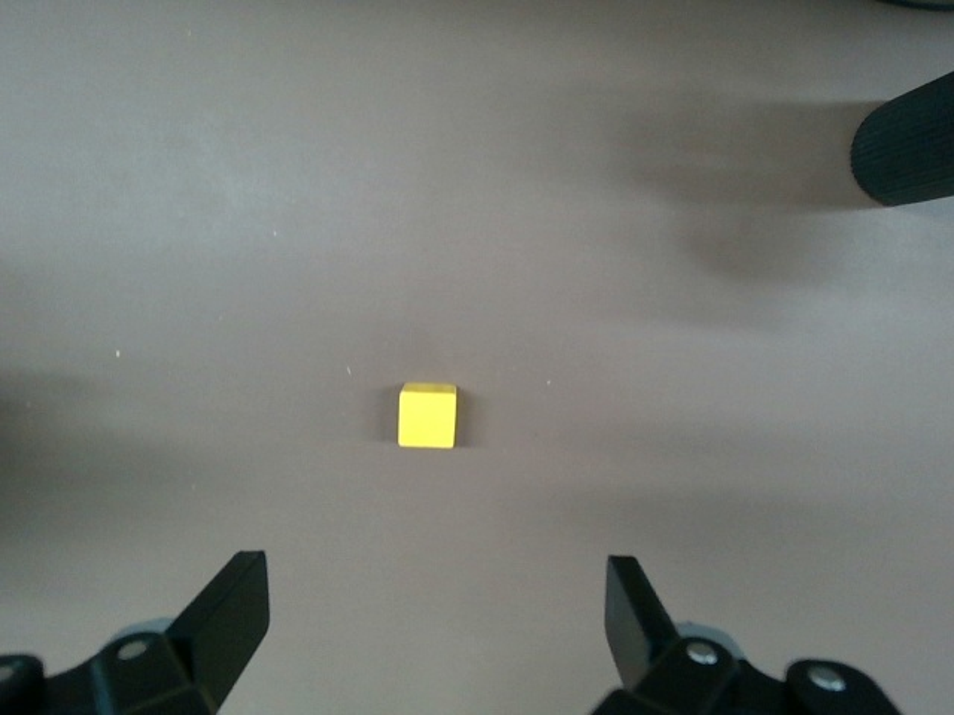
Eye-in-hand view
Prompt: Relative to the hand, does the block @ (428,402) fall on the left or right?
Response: left

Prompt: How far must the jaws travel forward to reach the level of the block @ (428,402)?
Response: approx. 34.5 centimeters

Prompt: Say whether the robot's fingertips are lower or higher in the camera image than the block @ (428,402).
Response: lower

